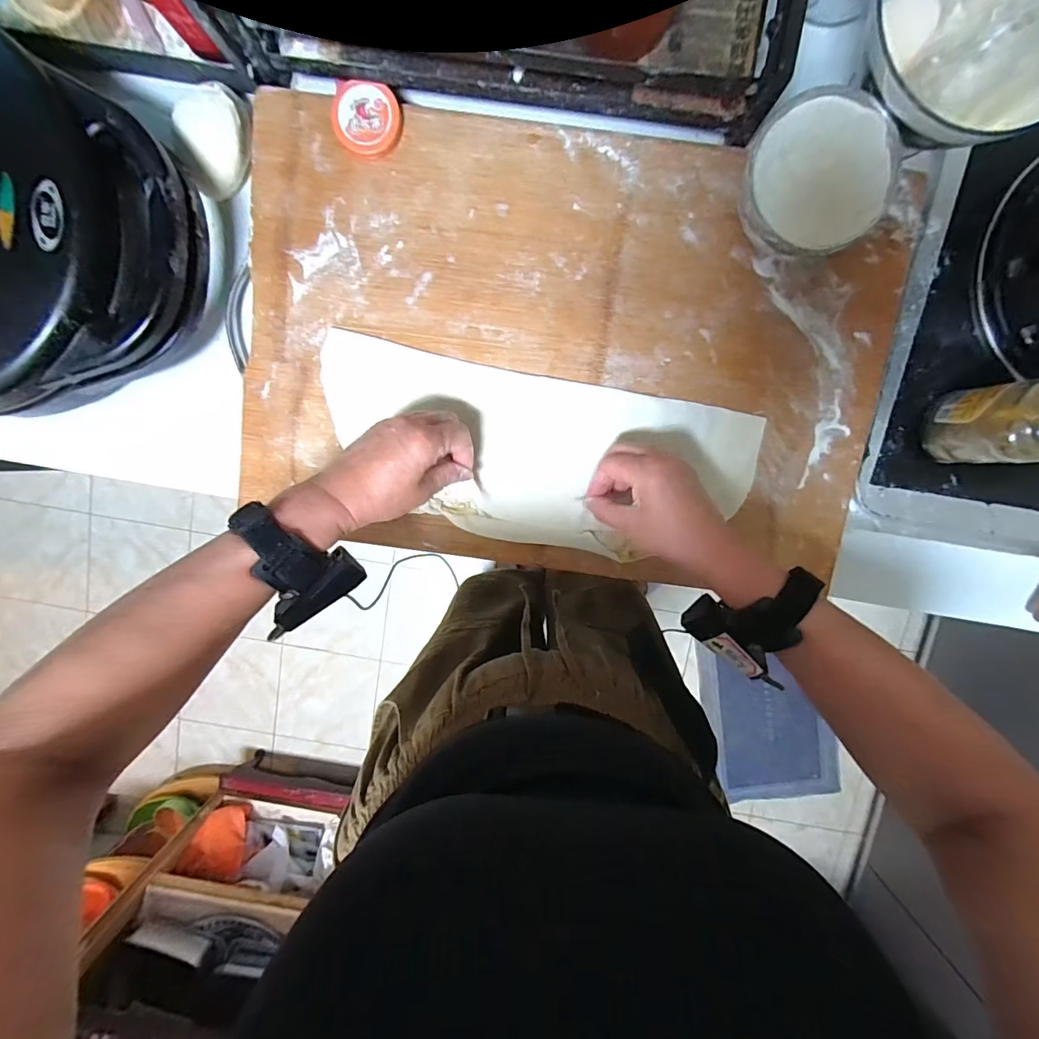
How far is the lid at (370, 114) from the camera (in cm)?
39.8
